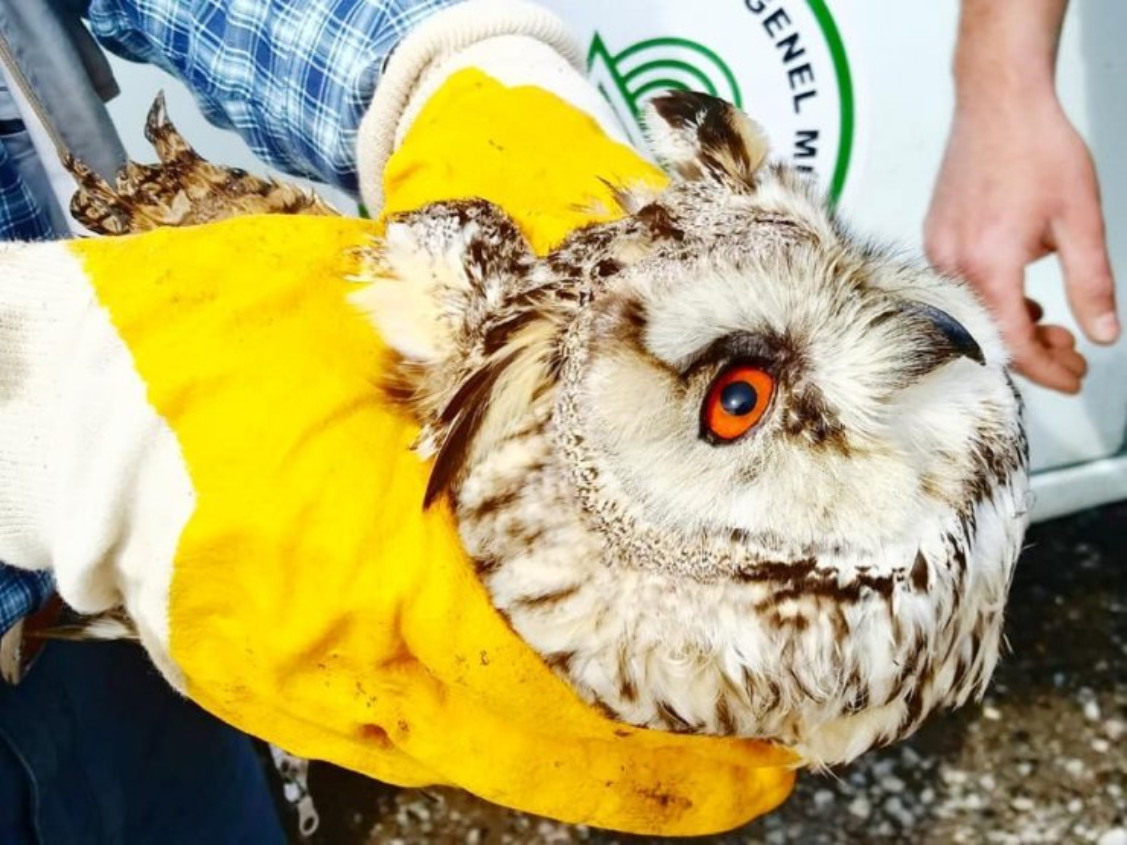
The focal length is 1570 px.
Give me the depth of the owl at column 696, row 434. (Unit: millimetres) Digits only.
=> 296
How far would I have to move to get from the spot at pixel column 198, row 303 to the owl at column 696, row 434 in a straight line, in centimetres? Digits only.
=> 10.7
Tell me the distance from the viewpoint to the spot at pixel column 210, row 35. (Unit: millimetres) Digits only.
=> 406
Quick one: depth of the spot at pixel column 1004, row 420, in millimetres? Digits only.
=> 310
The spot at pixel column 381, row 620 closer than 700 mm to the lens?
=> Yes.
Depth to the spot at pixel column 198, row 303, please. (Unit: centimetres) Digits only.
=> 32.4
